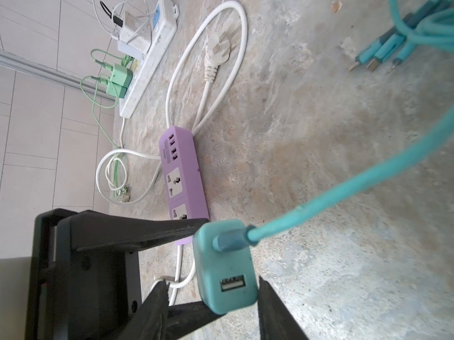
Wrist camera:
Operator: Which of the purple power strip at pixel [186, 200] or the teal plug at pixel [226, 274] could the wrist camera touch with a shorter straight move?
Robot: the teal plug
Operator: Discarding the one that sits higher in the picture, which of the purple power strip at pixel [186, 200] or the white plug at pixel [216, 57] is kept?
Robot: the purple power strip
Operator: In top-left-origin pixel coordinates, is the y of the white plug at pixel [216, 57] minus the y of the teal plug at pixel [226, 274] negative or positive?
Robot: negative
